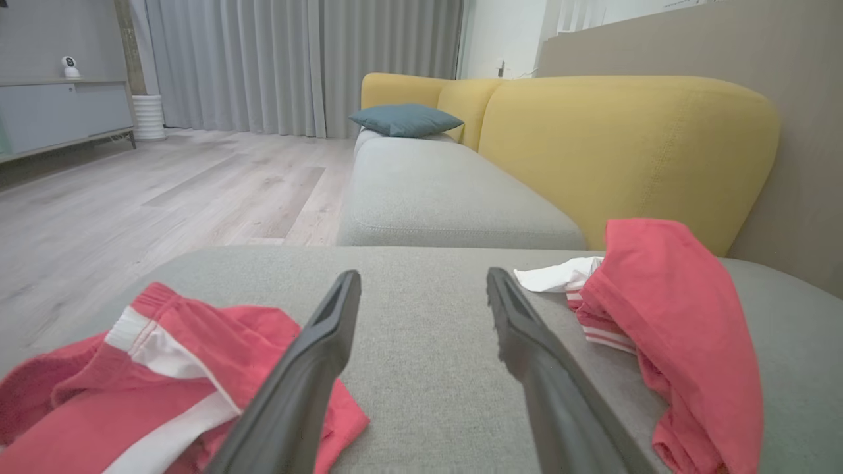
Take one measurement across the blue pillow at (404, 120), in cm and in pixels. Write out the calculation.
True size ≈ 61.4 cm
Opposite edges: (352, 120), (460, 120)
Size in the image = 460 - 352 = 108 px
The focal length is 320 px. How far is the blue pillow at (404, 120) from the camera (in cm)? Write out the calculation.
Depth = focal length * true size / size in the image = 320 * 61.4 / 108 = 181.9 cm
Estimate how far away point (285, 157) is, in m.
2.524
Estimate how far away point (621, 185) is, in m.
0.690
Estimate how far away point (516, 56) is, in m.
1.947
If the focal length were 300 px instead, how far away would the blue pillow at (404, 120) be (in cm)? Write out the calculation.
Depth = focal length * true size / size in the image = 300 * 61.4 / 108 = 170.6 cm
